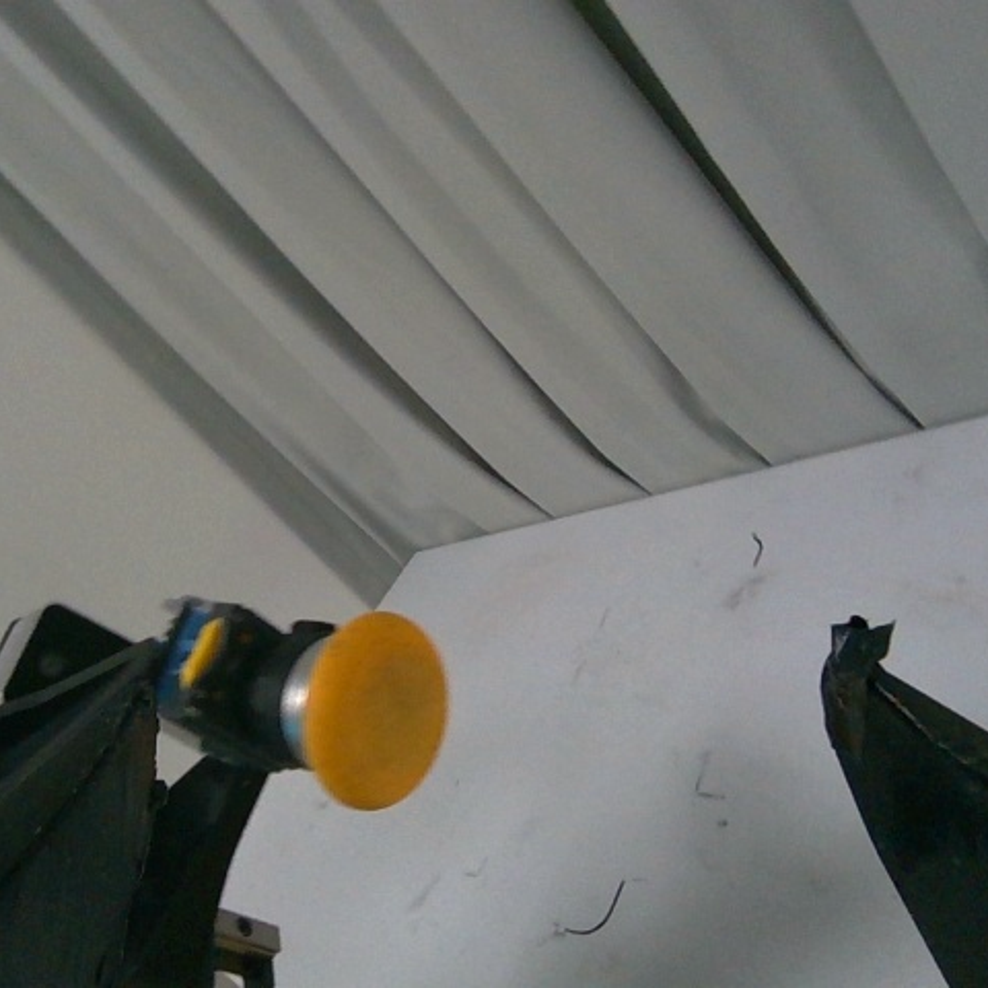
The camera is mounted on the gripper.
find the forward offset of the cap seen at [375, 707] from the fingertips along the gripper's axis
In inches, please. Just the number.
1.8
Would the gripper have to move left or right to meet the cap seen at [375, 707]?
left
Teleop check: in the wrist view, should I jog up or down to line up with the cap seen at [375, 707], and how far in inches?
1.9 down
